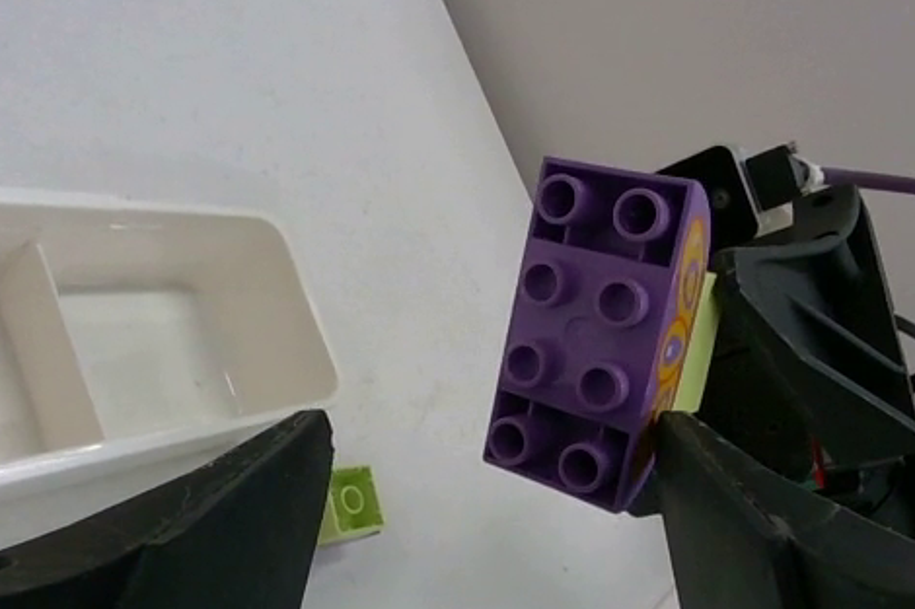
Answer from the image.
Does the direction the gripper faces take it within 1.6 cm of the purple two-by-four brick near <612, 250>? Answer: No
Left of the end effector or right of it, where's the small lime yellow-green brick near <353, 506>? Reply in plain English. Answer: To center on the small lime yellow-green brick near <353, 506>, the arm must translate left.
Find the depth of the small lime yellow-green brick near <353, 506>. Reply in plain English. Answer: The distance from the camera to the small lime yellow-green brick near <353, 506> is 35.7 cm.
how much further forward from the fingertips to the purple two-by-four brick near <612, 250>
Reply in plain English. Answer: Along the gripper's pointing direction, the purple two-by-four brick near <612, 250> lies ahead of the fingertips by 2.3 cm.
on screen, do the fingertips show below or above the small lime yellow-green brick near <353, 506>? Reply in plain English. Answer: The fingertips appear above the small lime yellow-green brick near <353, 506> in the shot.
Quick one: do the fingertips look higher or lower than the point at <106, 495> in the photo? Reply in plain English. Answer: The fingertips are higher in the photo.
